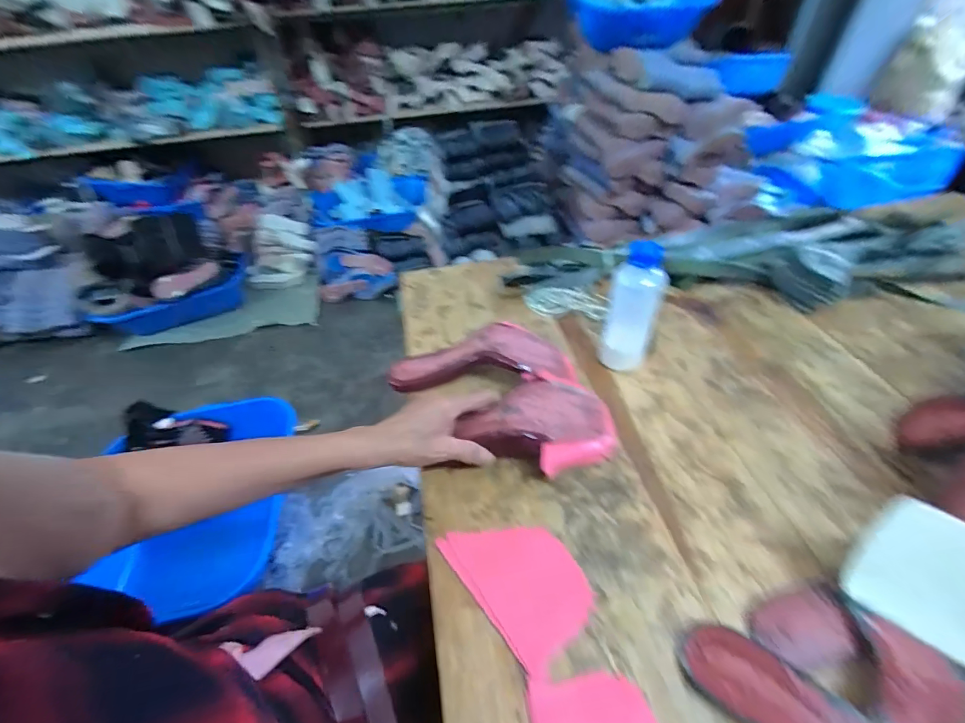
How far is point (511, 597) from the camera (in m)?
0.39
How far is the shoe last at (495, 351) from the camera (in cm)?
55.5
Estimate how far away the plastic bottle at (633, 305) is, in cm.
52.7
